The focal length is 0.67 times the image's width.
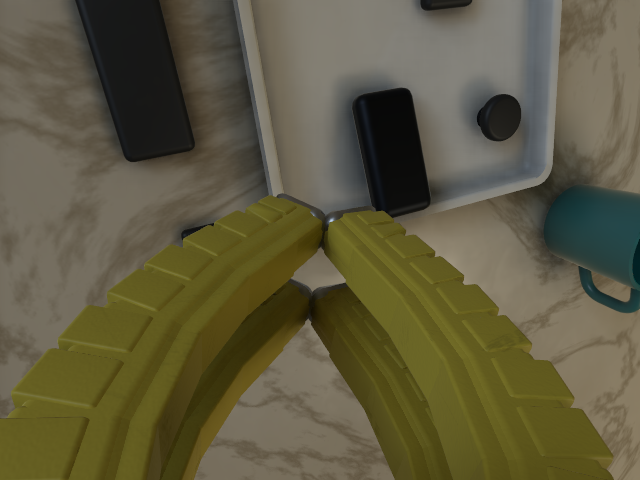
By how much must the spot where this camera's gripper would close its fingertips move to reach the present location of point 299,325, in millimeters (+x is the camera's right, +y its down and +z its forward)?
(-6, 21, -2)

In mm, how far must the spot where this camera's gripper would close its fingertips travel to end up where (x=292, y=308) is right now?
18

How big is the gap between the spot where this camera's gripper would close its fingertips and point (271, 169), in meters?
0.151

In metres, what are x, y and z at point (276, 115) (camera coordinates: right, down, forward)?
(-0.030, -0.085, 0.296)

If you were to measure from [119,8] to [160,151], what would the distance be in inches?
3.16

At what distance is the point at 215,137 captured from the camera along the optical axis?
0.961 ft

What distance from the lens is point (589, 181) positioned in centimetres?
43.1

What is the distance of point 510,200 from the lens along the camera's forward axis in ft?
1.318

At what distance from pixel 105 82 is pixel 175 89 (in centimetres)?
3.8

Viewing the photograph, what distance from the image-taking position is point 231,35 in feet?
0.912

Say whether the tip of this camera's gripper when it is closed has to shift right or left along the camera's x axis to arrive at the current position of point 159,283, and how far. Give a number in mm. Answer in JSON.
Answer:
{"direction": "left", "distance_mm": 32}

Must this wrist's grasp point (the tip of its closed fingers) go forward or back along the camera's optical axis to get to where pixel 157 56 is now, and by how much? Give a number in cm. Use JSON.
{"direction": "forward", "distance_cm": 10.8}

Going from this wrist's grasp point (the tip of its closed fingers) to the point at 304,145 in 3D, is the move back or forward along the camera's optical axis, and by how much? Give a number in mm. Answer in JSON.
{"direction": "forward", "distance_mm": 163}

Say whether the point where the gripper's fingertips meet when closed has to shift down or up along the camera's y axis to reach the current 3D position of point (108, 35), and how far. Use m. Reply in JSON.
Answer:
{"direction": "up", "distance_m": 0.123}

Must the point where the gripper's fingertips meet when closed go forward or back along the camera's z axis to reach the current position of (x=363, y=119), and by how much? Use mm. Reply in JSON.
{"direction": "forward", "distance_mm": 150}

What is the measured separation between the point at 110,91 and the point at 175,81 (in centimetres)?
3.7

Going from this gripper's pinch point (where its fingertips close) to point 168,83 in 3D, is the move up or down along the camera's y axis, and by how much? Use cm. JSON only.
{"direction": "up", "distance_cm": 10.2}

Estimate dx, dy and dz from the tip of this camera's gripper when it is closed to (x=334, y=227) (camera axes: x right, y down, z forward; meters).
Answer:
(0.005, -0.011, -0.020)

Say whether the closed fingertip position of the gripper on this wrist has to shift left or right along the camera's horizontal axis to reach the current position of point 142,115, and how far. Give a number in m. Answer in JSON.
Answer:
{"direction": "left", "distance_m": 0.106}

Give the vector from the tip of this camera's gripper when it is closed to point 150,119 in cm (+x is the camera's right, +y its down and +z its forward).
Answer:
(-10.2, -8.1, 11.7)
